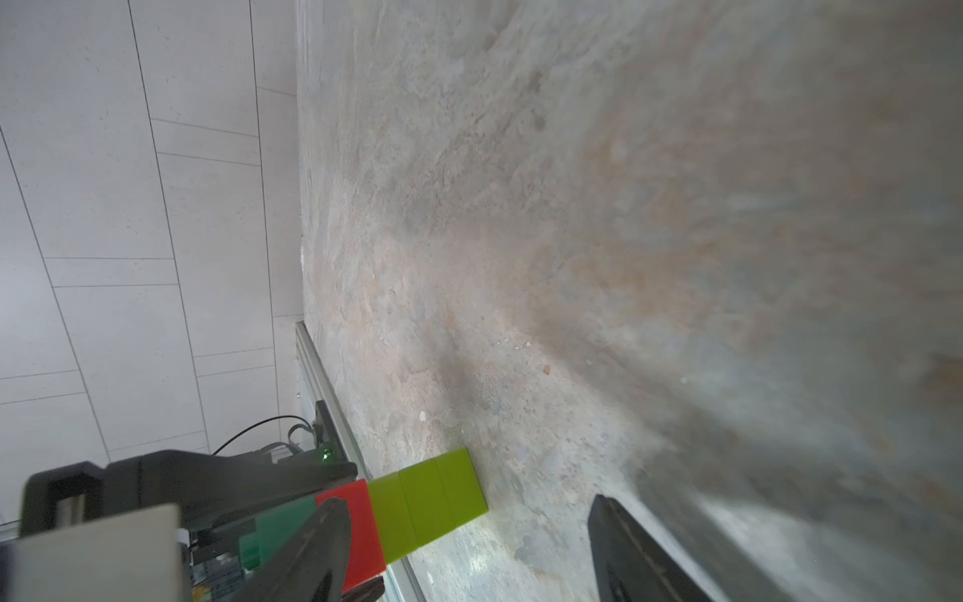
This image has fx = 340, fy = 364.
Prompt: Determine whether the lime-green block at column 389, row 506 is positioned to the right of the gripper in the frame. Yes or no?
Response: No

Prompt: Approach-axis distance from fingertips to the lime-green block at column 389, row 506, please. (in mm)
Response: 40

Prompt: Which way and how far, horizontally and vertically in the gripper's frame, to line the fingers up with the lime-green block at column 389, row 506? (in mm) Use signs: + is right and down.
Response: [-36, 53]

